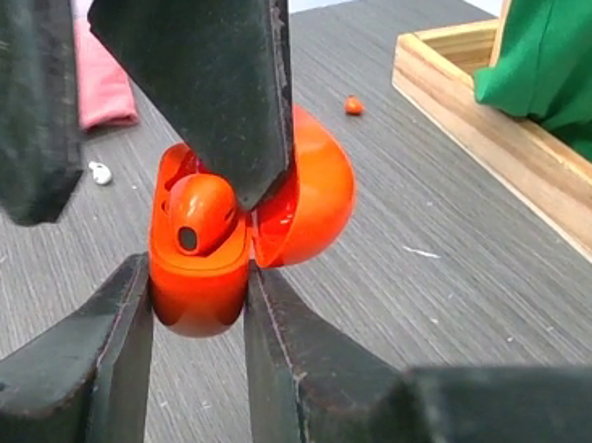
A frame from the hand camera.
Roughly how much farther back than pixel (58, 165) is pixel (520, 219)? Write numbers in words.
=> Thirty-nine centimetres.
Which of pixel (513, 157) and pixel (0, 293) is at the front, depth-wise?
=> Pixel (0, 293).
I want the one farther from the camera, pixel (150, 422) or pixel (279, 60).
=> Pixel (150, 422).
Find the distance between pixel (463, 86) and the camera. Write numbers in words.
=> Fifty-two centimetres.
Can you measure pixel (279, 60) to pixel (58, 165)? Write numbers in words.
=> Six centimetres.
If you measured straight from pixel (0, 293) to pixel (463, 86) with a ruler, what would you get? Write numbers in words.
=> Thirty-eight centimetres.
